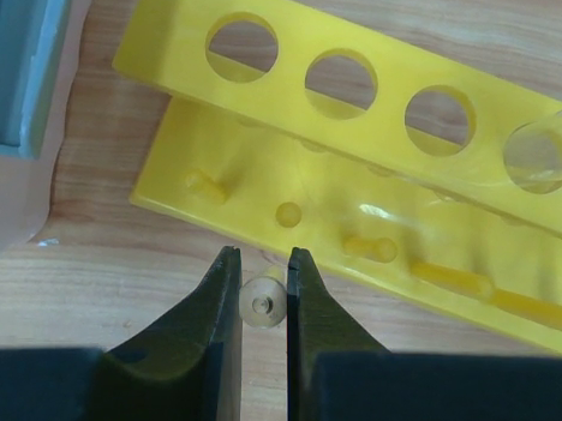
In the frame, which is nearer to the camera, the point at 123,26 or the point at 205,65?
the point at 205,65

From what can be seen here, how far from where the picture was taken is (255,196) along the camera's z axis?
230 mm

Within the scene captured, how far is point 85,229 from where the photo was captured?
0.787 ft

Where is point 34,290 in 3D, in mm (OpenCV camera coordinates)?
(-113, 37, 238)

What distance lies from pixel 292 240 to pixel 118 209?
8.2 centimetres

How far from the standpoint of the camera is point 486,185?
0.154 meters

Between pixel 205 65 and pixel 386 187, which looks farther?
pixel 386 187

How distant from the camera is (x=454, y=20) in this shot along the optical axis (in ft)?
0.812

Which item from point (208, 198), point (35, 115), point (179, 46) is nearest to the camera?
point (35, 115)

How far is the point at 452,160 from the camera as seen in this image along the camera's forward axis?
6.05 inches

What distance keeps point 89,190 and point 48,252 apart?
0.034 m

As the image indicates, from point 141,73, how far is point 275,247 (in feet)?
0.341

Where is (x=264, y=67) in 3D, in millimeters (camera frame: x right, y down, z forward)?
(-8, -68, 244)

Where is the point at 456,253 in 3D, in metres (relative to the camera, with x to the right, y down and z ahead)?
(0.079, 0.019, 0.230)

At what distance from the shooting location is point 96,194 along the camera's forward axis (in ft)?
0.789

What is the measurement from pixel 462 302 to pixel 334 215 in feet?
0.231

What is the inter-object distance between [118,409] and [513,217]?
0.139 metres

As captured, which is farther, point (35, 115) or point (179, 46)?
point (179, 46)

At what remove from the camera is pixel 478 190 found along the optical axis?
0.154 meters

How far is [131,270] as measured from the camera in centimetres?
24.0

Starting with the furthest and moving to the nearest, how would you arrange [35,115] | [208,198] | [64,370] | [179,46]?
[208,198], [179,46], [35,115], [64,370]

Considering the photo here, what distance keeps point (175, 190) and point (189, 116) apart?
3.3 centimetres

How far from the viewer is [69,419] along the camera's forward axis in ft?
0.123
